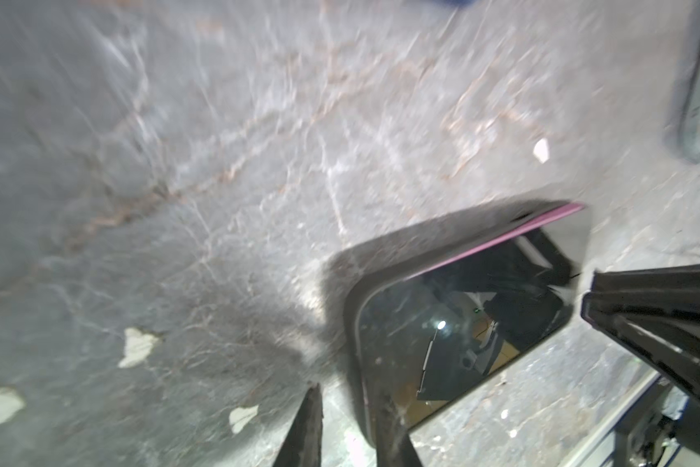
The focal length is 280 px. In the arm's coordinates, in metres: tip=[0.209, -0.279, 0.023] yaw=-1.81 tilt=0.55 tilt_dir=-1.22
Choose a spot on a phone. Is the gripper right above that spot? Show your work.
Phone: pixel (449, 314)
Spot straight below the gripper: (328, 375)
Gap right in the image ≈ 0.051 m
Gap up in the image ≈ 0.019 m
Image right, in the arm's axes = (cos(yaw), sin(yaw)) = (cos(-1.81), sin(-1.81)) = (-0.237, -0.972)
Image up, in the arm's axes = (-sin(yaw), cos(yaw)) = (0.972, -0.237)
Move = gap right × image right + gap up × image up = 0.051 × (-0.237, -0.972) + 0.019 × (0.972, -0.237) = (0.006, -0.054) m
Goal = tip + move = (0.209, -0.279) + (0.006, -0.054) = (0.215, -0.333) m
Distance to move = √(0.006² + (-0.054)²) = 0.054 m
Lined up (within 0.02 m)? 0.054 ≥ 0.02, so no
